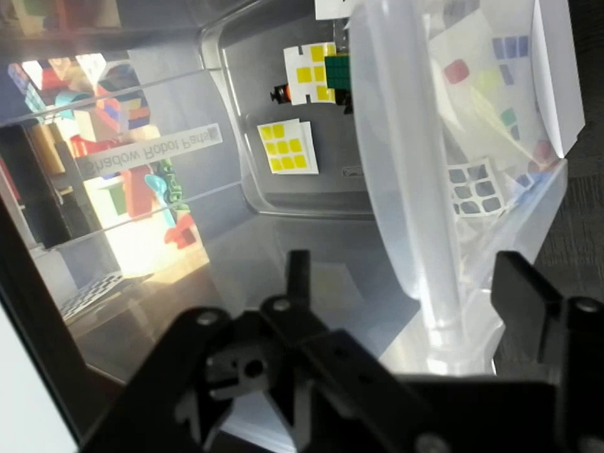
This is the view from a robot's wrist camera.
Operator: Please determine whether the spot at pixel (599, 196) is closer to the camera than the spot at pixel (165, 377). Reply YES or NO.
Robot: NO
Operator: Depth reading at the spot at pixel (198, 404) (mm)?
Robot: 101
Operator: please estimate depth for the spot at pixel (579, 215)
Measure in mm.
Robot: 1236
